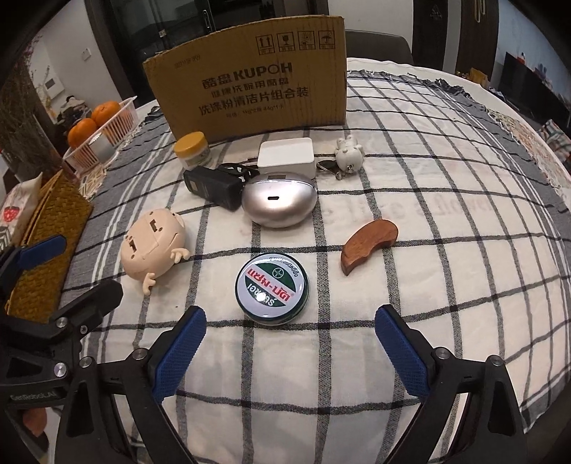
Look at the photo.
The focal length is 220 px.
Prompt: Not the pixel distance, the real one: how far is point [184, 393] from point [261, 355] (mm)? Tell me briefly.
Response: A straight line from point [184, 393] to point [261, 355] would be 68 mm long.

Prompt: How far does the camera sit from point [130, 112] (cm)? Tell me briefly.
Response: From the lens, point [130, 112] is about 37 cm away.

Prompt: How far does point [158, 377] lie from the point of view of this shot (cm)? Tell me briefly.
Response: Point [158, 377] is at a depth of 6 cm.

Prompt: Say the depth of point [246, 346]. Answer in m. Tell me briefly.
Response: The distance from the camera to point [246, 346] is 0.14 m.

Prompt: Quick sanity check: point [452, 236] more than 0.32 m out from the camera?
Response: No

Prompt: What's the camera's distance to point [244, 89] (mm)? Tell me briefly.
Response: The z-distance from the camera to point [244, 89] is 200 mm.

